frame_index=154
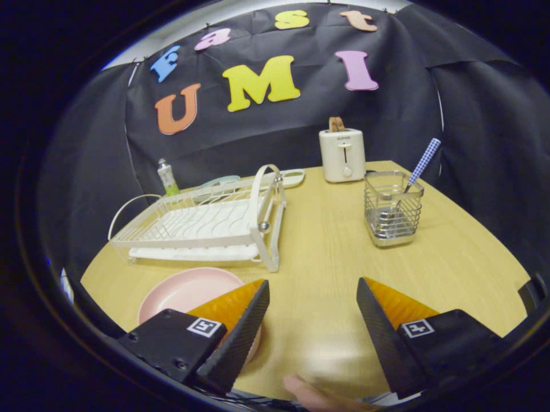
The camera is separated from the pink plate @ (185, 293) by 230 mm.
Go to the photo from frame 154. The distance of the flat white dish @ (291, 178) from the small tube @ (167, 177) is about 483 mm.
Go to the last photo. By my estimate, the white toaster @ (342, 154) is 456 mm from the camera.
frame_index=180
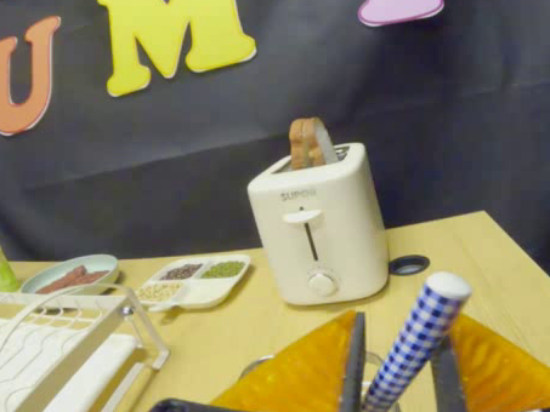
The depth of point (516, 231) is 665 mm.
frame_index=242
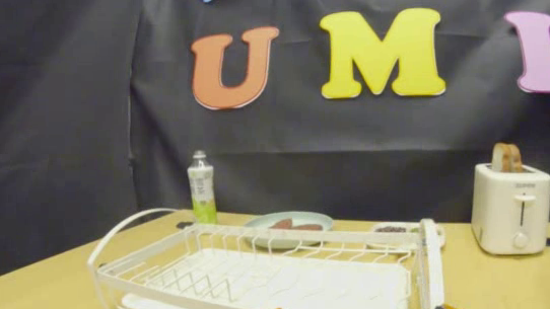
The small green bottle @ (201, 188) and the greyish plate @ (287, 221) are 224 mm apart.
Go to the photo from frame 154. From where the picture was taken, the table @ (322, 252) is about 268 mm away.
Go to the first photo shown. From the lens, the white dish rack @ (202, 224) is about 427 mm away.
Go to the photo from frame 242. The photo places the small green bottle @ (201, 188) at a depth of 712 mm.
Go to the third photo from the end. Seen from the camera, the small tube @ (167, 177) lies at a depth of 622 mm.
